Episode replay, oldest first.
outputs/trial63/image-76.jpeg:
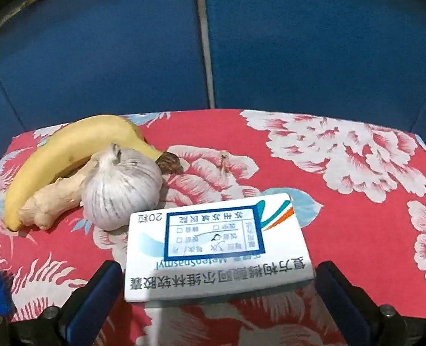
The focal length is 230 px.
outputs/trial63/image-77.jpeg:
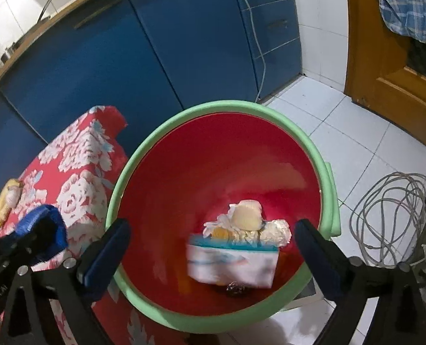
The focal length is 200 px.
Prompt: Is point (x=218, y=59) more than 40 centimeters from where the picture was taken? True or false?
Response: true

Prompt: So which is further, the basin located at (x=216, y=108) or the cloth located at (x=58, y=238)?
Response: basin

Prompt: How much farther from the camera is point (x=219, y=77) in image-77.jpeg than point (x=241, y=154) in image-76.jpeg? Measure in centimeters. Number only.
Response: 55.7

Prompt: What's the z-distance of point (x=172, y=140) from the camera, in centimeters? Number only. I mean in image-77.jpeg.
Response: 26.9

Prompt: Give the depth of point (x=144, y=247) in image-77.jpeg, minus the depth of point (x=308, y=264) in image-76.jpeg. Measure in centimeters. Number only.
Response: 15.1

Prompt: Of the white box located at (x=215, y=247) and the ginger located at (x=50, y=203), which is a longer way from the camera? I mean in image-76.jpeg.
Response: ginger

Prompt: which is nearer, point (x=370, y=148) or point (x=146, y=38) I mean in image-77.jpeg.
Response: point (x=146, y=38)

